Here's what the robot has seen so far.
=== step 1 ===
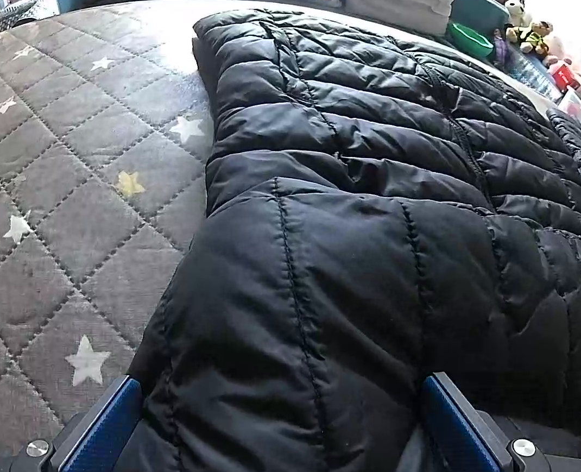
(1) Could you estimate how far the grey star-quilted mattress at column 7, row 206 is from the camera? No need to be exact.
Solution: About 0.17 m
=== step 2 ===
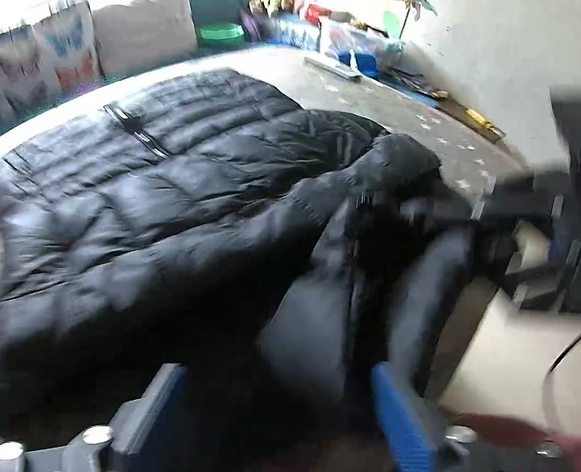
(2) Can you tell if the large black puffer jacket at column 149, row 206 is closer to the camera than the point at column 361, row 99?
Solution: Yep
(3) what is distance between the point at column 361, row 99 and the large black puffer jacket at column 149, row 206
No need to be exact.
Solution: About 0.55 m
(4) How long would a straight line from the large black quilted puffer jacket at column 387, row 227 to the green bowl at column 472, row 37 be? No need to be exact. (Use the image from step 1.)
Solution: About 2.23 m
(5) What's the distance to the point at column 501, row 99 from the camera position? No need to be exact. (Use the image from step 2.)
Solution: About 1.40 m
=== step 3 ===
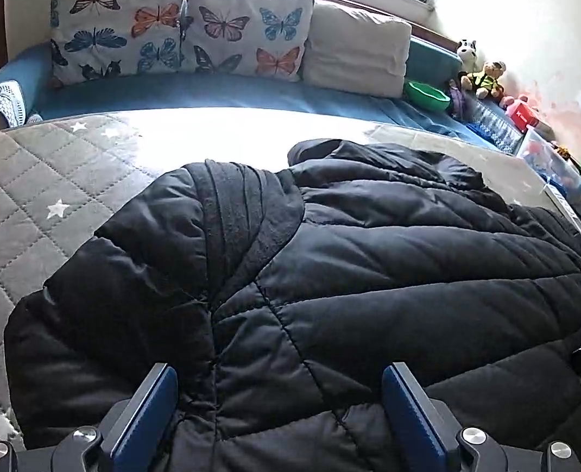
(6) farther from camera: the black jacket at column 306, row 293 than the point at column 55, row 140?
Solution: Nope
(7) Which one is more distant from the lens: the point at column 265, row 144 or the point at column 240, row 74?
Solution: The point at column 240, row 74
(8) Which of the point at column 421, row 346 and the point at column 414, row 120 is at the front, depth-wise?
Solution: The point at column 421, row 346
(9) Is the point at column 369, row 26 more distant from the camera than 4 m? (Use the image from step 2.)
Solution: Nope
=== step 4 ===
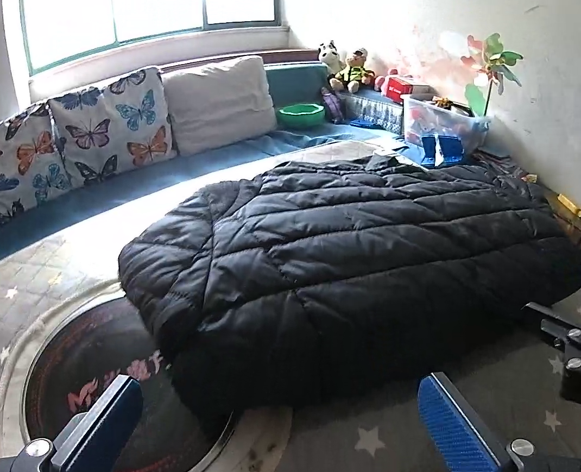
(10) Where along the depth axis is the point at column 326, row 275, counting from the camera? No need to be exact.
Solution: About 0.26 m
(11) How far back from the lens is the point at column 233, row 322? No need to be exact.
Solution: About 0.23 m
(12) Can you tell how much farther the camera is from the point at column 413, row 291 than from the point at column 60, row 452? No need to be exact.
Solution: About 0.19 m
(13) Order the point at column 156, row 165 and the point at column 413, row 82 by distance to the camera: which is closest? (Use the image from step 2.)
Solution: The point at column 156, row 165
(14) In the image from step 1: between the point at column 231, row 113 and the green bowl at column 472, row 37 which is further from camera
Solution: The green bowl at column 472, row 37
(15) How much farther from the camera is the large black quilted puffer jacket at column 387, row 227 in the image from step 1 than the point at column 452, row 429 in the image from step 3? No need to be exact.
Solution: 0.05 m
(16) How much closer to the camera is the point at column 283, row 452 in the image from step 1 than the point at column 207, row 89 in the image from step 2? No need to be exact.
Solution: 0.45 m
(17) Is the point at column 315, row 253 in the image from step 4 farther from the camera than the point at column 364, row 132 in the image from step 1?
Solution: Yep
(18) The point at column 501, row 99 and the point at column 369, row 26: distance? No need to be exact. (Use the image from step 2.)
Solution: About 0.90 m
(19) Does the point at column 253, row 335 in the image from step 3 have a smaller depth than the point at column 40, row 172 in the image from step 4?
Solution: Yep
